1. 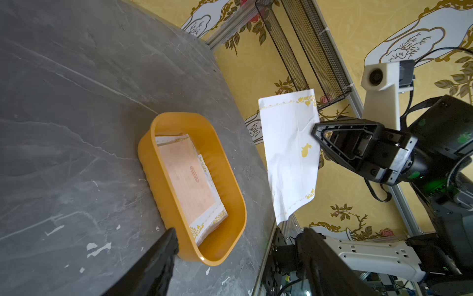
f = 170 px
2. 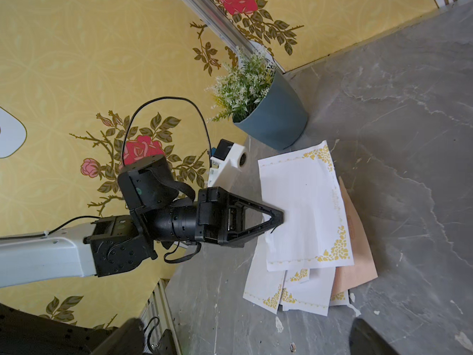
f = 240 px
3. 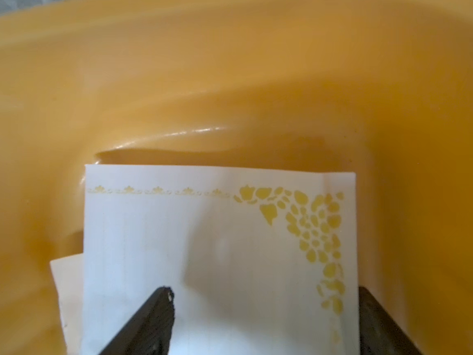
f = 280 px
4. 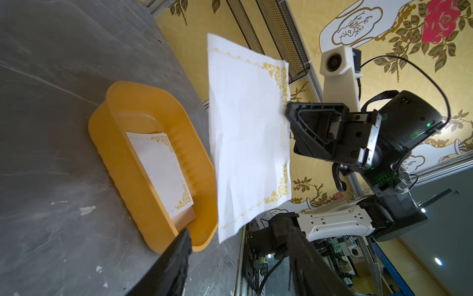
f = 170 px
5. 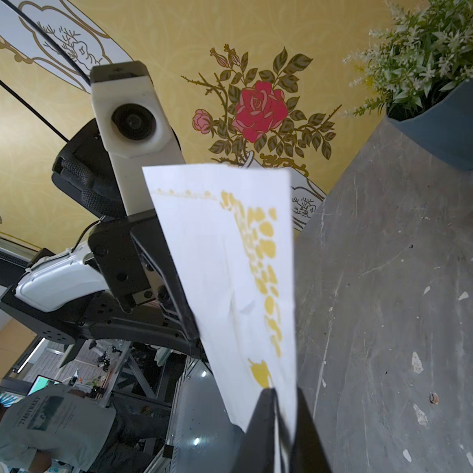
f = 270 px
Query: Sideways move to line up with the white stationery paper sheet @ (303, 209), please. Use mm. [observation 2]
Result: right by 74 millimetres
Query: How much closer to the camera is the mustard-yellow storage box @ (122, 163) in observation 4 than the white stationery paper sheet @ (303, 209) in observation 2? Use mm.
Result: 84 millimetres
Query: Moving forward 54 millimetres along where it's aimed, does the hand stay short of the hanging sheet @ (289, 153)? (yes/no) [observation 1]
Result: yes
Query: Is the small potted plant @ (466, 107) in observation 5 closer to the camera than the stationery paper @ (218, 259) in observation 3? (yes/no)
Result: no
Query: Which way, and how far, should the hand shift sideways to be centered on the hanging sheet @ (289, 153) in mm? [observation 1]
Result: right by 61 millimetres
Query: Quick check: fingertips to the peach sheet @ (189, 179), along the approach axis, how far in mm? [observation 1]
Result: ~194 millimetres
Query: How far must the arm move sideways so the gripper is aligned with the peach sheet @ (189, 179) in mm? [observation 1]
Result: left by 94 millimetres
